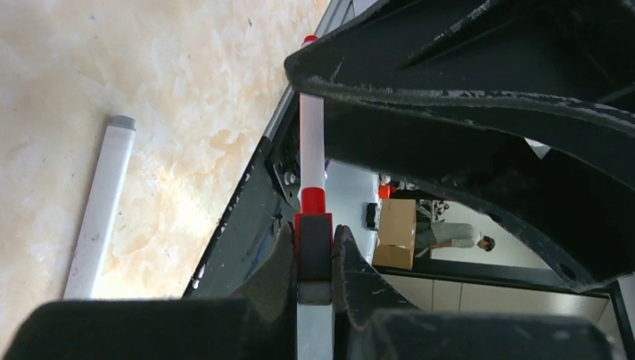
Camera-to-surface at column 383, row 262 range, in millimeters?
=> 4108 millimeters
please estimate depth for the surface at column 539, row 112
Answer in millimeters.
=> 93 millimeters
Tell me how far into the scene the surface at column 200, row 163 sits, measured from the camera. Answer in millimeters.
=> 263 millimeters
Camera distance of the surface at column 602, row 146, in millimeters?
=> 89 millimeters
